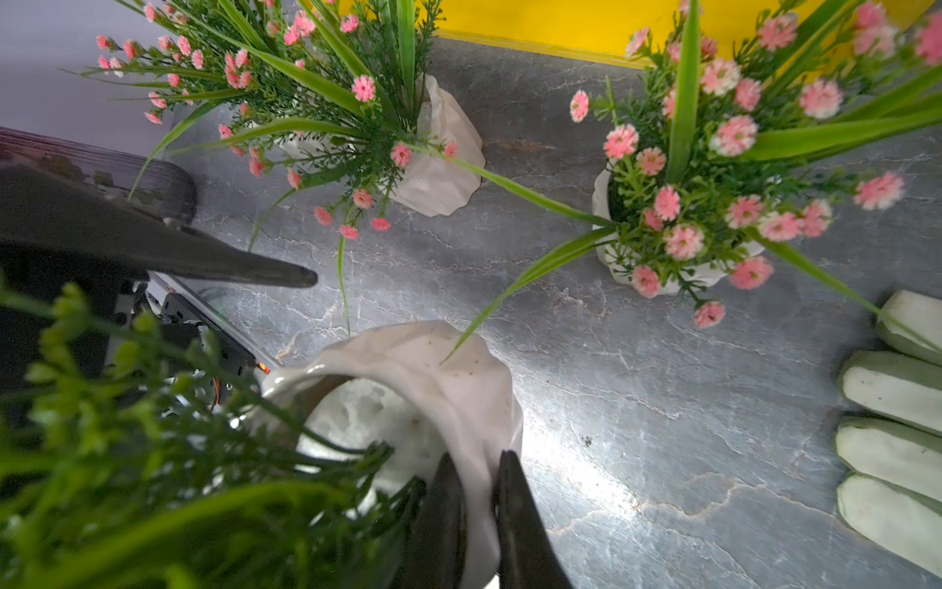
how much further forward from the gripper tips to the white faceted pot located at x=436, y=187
~20.4 centimetres
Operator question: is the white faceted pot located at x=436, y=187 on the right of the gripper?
no
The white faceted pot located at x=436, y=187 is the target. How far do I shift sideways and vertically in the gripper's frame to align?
left by 3.1 centimetres, then up by 3.6 centimetres
